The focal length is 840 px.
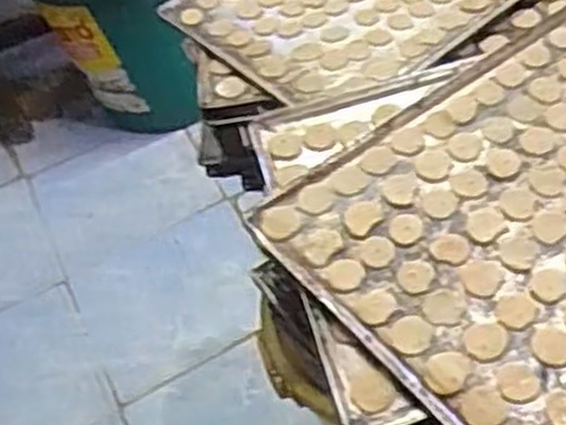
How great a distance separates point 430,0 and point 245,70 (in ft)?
0.767

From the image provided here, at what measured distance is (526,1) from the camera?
0.959m

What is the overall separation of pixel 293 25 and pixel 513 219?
0.469m

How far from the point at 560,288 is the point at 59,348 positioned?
1586mm

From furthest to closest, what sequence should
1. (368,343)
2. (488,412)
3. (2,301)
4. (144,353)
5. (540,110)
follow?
(2,301) > (144,353) > (540,110) > (368,343) > (488,412)

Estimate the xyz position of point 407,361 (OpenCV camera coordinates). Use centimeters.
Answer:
(8.5, 10.2, 57.2)

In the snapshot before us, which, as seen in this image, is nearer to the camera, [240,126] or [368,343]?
[368,343]

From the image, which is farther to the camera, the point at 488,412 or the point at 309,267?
the point at 309,267

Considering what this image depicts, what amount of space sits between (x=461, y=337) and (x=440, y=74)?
29.0 centimetres

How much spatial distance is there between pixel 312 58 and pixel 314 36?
0.140 feet

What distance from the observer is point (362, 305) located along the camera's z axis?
0.611 meters

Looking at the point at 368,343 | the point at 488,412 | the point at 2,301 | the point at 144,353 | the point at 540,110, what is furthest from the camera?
the point at 2,301

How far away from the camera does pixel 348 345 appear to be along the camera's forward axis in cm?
59.6

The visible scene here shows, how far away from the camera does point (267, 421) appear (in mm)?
1698

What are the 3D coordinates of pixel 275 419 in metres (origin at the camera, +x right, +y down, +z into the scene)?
(-0.008, 0.407, 1.690)

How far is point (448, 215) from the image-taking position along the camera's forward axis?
0.654 meters

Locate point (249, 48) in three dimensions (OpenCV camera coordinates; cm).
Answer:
(-3.5, -18.9, 99.7)

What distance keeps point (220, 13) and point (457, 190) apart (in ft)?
1.608

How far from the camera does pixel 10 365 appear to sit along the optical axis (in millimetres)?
2045

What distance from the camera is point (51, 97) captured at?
2545mm

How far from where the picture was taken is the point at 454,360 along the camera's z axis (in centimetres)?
56.3

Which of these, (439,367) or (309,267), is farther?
(309,267)

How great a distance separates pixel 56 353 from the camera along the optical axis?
1.991 m
